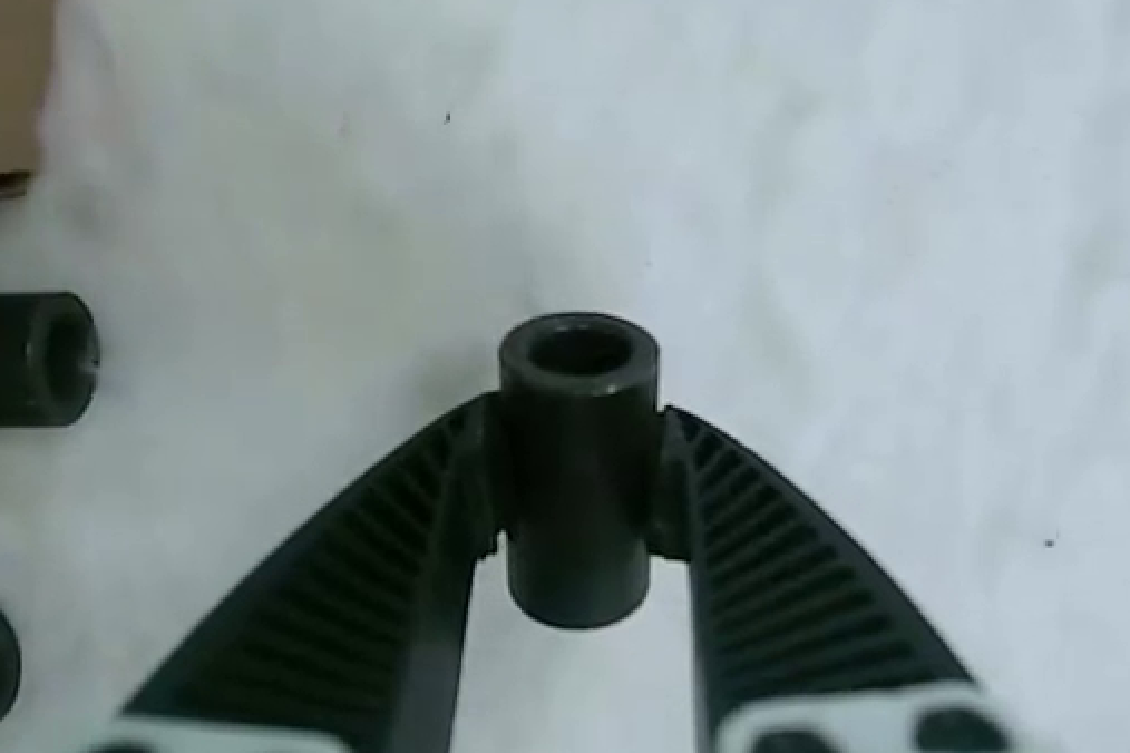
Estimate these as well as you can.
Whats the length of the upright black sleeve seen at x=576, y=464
Roughly 39 mm
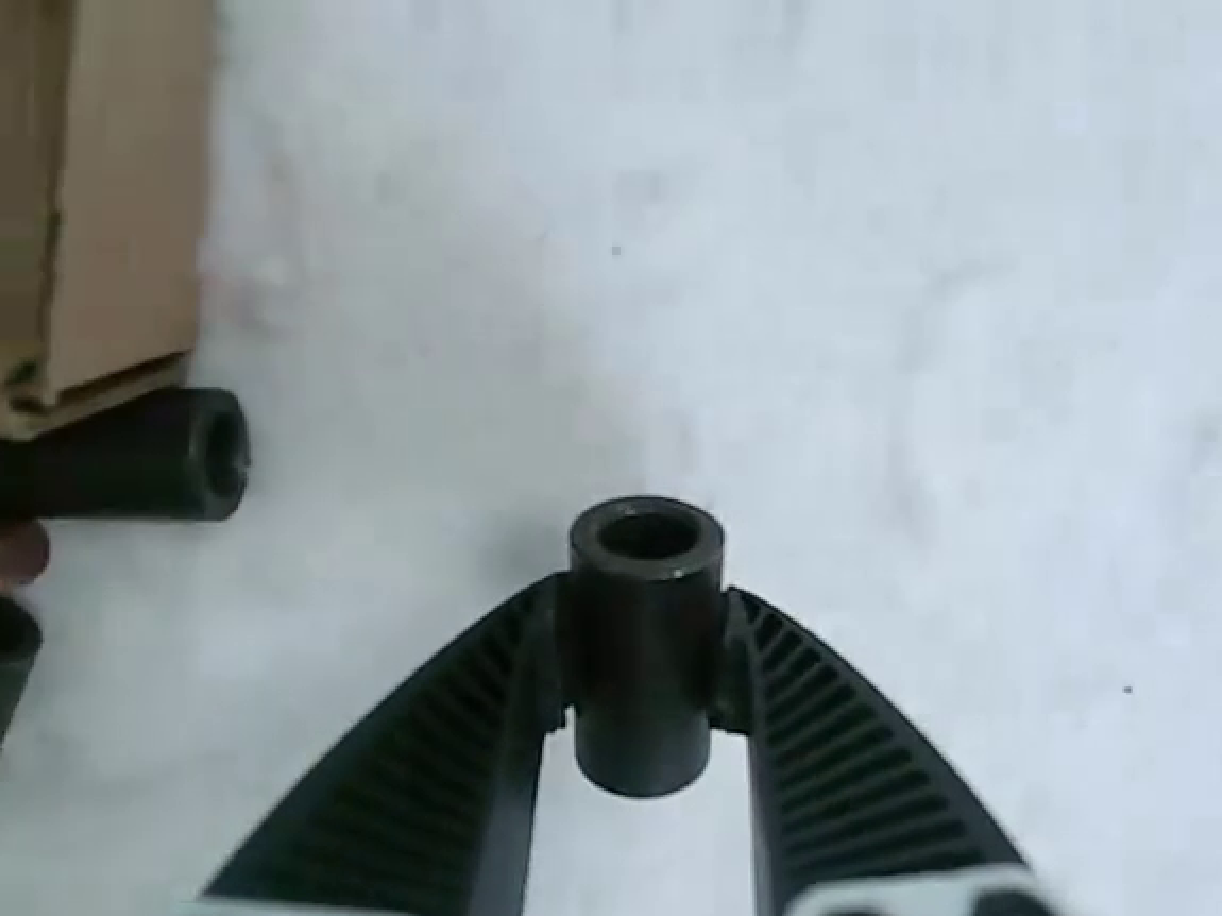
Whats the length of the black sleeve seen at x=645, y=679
Roughly 40 mm
